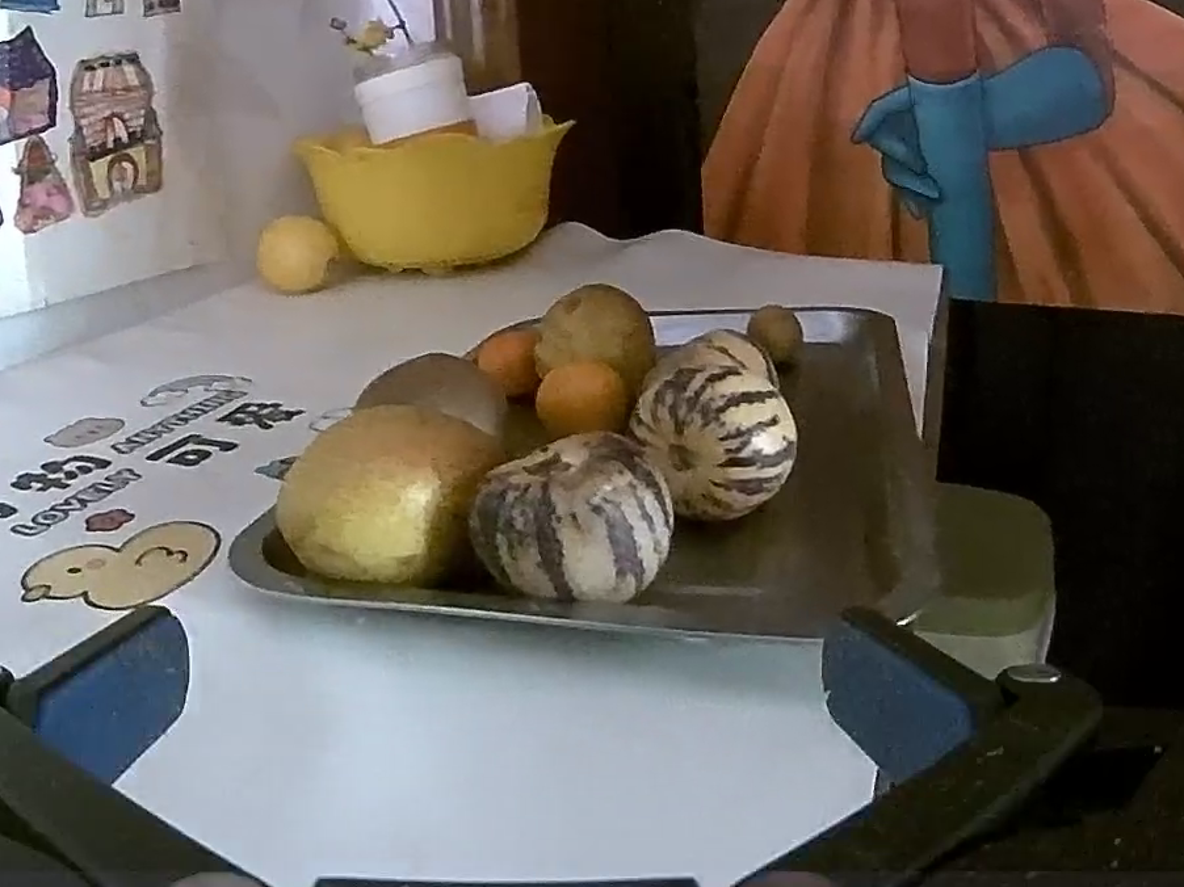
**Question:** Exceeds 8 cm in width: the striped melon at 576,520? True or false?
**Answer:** False

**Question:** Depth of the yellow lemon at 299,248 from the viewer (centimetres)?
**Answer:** 67.4 cm.

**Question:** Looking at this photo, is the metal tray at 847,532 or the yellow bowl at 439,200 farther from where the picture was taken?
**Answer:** The yellow bowl sits farther back.

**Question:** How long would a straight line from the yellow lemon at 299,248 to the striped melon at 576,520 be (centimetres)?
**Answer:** Close to 48.0 cm.

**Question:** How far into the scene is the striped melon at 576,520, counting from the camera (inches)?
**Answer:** I'd say 9.4 in.

